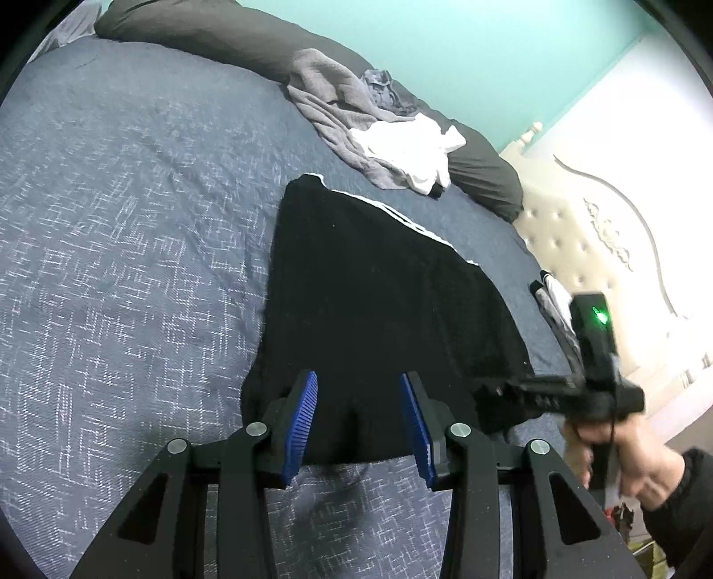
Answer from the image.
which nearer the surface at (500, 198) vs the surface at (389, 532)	the surface at (389, 532)
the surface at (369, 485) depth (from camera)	16 cm
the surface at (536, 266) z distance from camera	100 cm
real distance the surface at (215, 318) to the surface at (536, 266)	121 cm
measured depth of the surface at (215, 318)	16 cm
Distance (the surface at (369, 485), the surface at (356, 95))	68 cm
